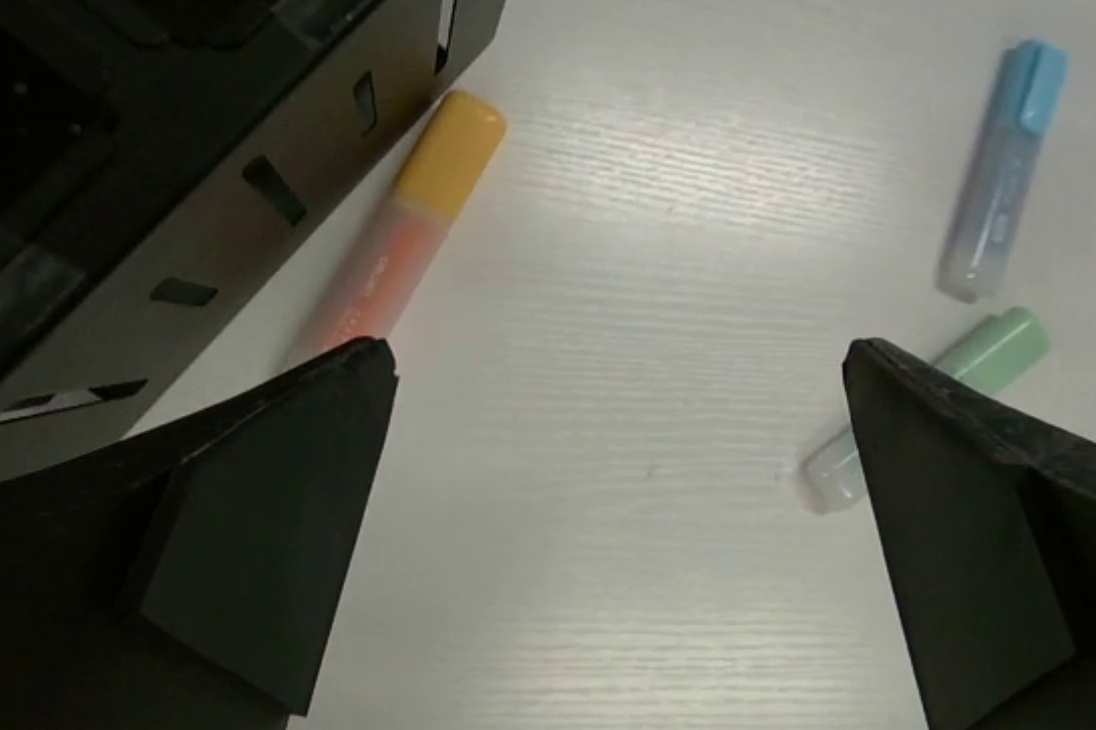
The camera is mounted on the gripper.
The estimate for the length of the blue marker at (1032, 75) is 0.12 m.
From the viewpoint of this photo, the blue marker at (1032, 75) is 0.34 m away.
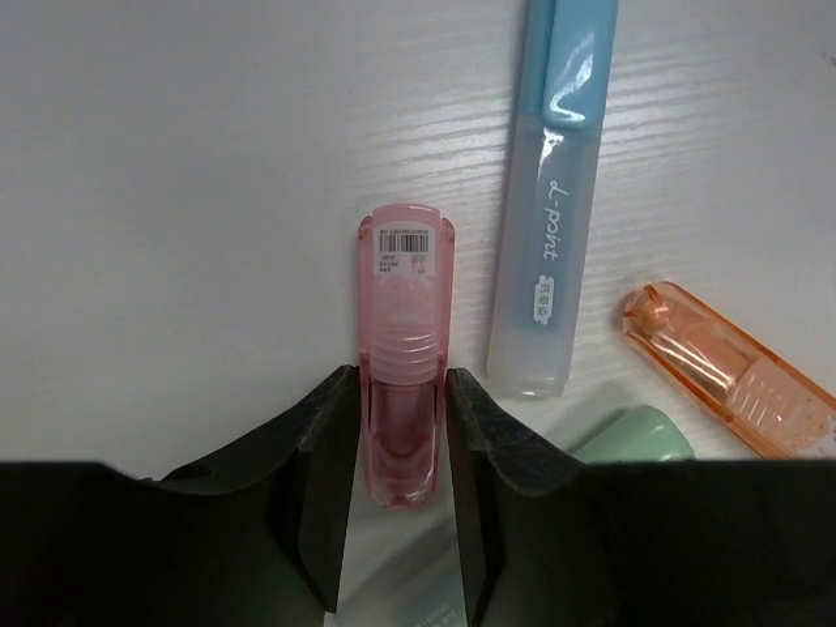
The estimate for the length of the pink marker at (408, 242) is 0.08 m.
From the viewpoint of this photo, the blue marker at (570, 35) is 0.13 m away.
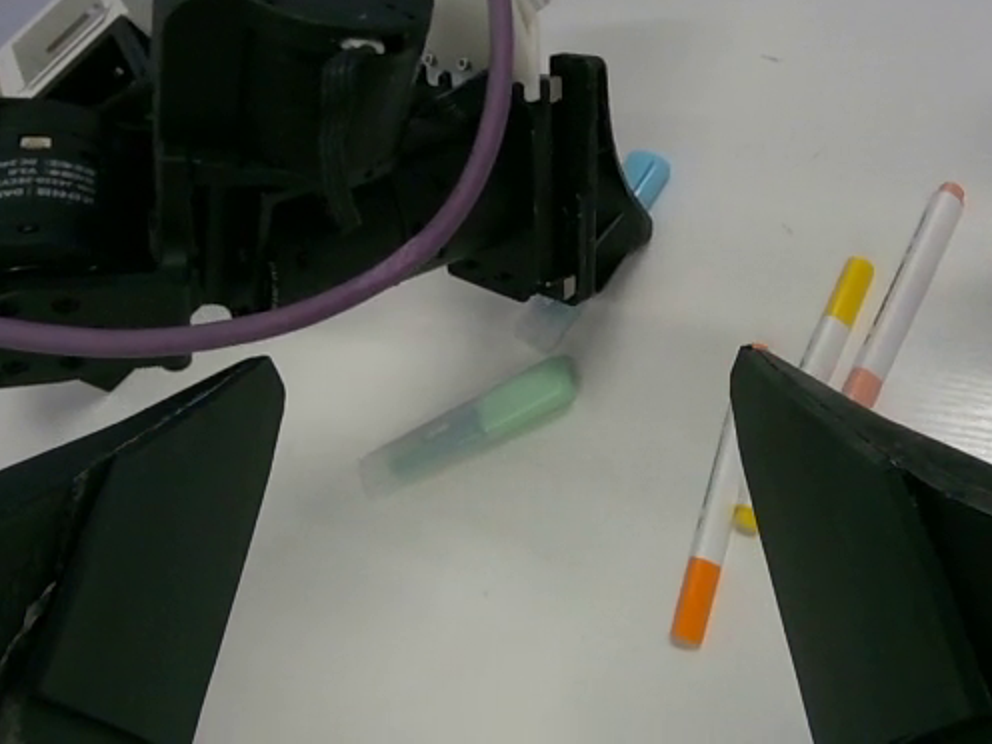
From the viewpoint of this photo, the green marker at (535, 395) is 0.36 m away.
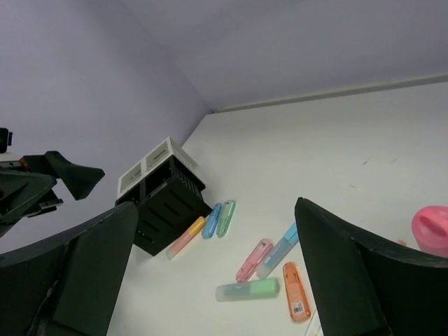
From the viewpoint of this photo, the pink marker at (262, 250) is 0.47 m away.
